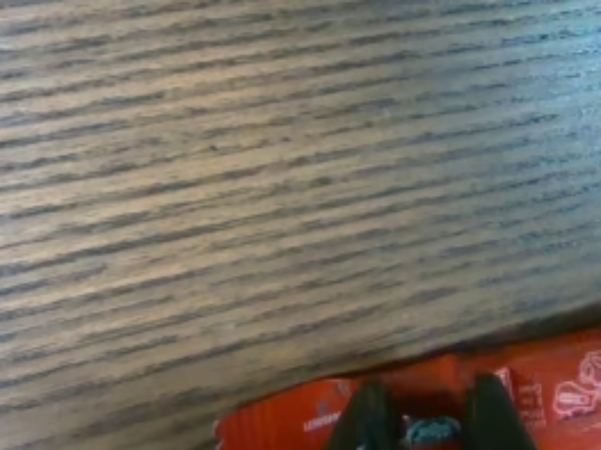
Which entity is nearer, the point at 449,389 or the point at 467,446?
the point at 467,446

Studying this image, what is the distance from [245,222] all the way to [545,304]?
0.046 metres

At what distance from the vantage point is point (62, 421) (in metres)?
0.095

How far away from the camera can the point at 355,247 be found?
0.321ft

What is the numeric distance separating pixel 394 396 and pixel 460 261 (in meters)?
0.020

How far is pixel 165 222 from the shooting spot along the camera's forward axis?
91mm

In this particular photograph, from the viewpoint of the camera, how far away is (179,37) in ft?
0.284

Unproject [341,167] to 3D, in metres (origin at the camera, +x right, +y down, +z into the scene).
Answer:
(0.005, -0.007, 0.095)

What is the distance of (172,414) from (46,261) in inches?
0.96

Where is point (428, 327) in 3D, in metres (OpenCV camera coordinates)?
(0.018, 0.014, 0.103)

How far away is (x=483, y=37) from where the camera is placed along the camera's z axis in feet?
0.311

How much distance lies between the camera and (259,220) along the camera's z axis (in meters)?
0.094

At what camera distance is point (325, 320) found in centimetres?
10.0

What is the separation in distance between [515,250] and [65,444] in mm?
62

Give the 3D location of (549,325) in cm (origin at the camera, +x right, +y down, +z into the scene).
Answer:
(3.7, 1.5, 10.9)

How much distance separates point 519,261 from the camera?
0.343 ft

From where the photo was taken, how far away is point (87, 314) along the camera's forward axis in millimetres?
92

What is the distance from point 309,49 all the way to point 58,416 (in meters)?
0.052

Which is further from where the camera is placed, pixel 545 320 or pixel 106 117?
pixel 545 320
